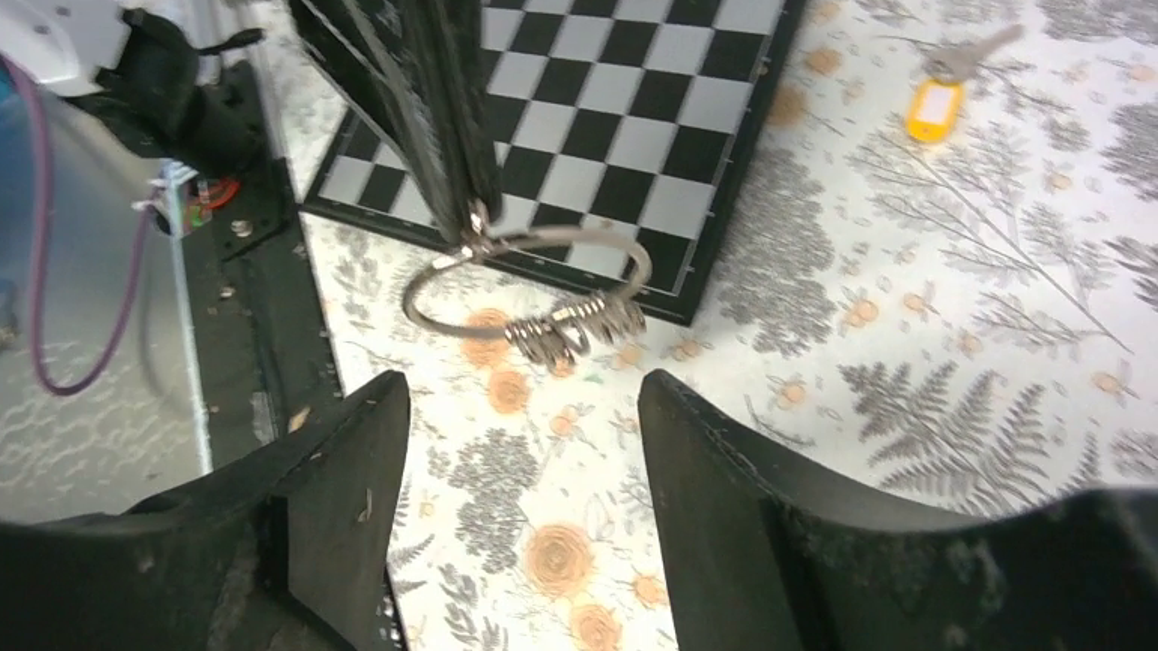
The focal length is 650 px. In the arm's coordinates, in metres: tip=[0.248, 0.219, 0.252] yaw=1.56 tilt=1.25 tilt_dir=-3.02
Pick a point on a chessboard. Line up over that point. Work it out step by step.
Chessboard: pixel (641, 24)
Spot straight below the gripper: (685, 475)
Offset right in the image ≈ 0.000 m
Offset up in the image ≈ 0.295 m
Image right, in the arm's axes = (cos(yaw), sin(yaw)) = (cos(1.56), sin(1.56)) = (0.011, 1.000)
Image up, in the arm's axes = (-sin(yaw), cos(yaw)) = (-1.000, 0.011)
Move = offset right * image right + offset up * image up = 0.000 * (0.011, 1.000) + 0.295 * (-1.000, 0.011) = (-0.295, 0.003) m
Goal = tip + move = (0.248, 0.219) + (-0.295, 0.003) = (-0.047, 0.222) m
Length of the move = sqrt((-0.295)^2 + 0.003^2) = 0.295 m
Lined up to begin with (within 0.02 m)? 0.295 >= 0.02, so no
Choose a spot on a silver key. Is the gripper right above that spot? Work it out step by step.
Silver key: pixel (952, 62)
Spot straight below the gripper: (685, 475)
Offset right in the image ≈ 0.176 m
Offset up in the image ≈ 0.228 m
Image right, in the arm's axes = (cos(yaw), sin(yaw)) = (cos(1.56), sin(1.56)) = (0.011, 1.000)
Image up, in the arm's axes = (-sin(yaw), cos(yaw)) = (-1.000, 0.011)
Move = offset right * image right + offset up * image up = 0.176 * (0.011, 1.000) + 0.228 * (-1.000, 0.011) = (-0.226, 0.179) m
Goal = tip + move = (0.248, 0.219) + (-0.226, 0.179) = (0.022, 0.398) m
Length of the move = sqrt((-0.226)^2 + 0.179^2) = 0.288 m
Lined up (within 0.02 m)? 0.288 >= 0.02, so no
